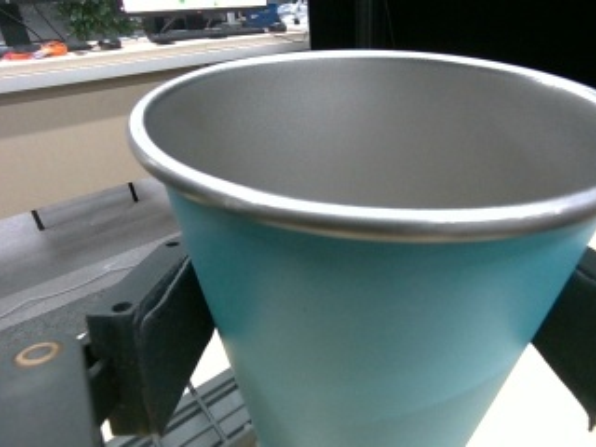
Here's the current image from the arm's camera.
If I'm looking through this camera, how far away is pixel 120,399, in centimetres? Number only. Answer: 7.1
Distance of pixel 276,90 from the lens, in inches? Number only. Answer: 3.9
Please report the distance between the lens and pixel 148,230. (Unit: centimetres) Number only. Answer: 194.8
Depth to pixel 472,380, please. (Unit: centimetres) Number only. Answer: 6.1
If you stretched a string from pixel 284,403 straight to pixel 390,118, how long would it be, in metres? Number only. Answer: 0.077
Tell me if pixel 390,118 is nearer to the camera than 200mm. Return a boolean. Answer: true
